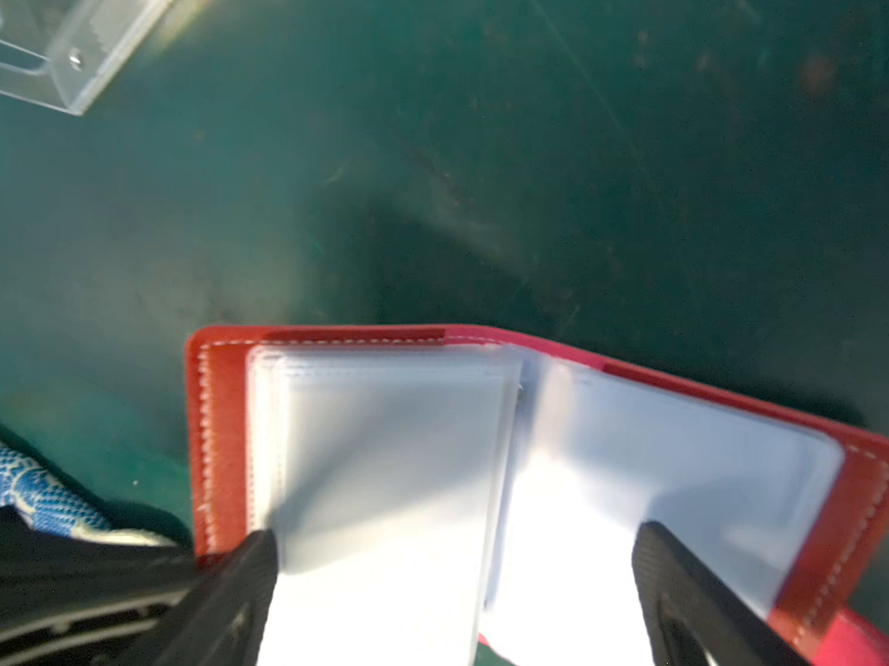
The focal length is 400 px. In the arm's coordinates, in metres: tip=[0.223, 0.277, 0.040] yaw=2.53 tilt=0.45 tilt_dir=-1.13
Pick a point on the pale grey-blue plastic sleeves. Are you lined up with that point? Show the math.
Pale grey-blue plastic sleeves: at (392, 474)
Spot straight below the gripper: (462, 553)
Gap right in the image ≈ -0.014 m
Gap up in the image ≈ 0.022 m
Image right, in the arm's axes = (cos(yaw), sin(yaw)) = (cos(2.53), sin(2.53)) = (-0.819, 0.574)
Image up, in the arm's axes = (-sin(yaw), cos(yaw)) = (-0.574, -0.819)
Move = gap right × image right + gap up × image up = -0.014 × (-0.819, 0.574) + 0.022 × (-0.574, -0.819) = (-0.001, -0.026) m
Goal = tip + move = (0.223, 0.277) + (-0.001, -0.026) = (0.222, 0.251) m
Distance to move = √((-0.001)² + (-0.026)²) = 0.026 m
Lined up (within 0.02 m)? 0.026 ≥ 0.02, so no
